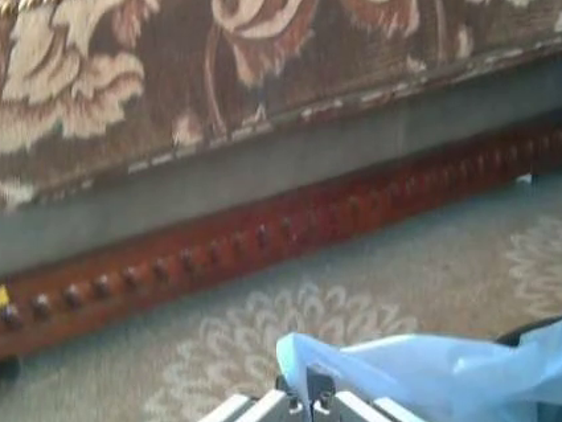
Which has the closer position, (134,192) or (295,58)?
(295,58)

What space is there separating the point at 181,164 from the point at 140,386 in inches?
10.12

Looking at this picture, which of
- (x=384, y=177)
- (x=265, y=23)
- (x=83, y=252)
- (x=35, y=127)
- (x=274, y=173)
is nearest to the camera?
(x=35, y=127)

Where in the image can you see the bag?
(474, 377)

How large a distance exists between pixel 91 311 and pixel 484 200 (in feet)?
2.659

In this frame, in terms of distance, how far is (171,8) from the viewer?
48.6cm

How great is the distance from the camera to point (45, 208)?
0.557 metres

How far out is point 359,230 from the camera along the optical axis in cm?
73.0

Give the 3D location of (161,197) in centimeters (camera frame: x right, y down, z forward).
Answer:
(-16.8, -1.3, 61.2)

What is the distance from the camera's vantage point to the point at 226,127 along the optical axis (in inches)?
20.88

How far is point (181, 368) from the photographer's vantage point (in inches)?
25.80

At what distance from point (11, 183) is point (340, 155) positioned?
1.487 feet

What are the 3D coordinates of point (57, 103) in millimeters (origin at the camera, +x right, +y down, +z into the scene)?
(-235, -84, 459)

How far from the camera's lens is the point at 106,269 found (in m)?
0.599

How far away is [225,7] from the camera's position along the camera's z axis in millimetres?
504

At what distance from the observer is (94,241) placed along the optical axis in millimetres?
595

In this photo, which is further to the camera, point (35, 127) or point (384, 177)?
point (384, 177)

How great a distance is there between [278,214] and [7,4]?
0.392 metres
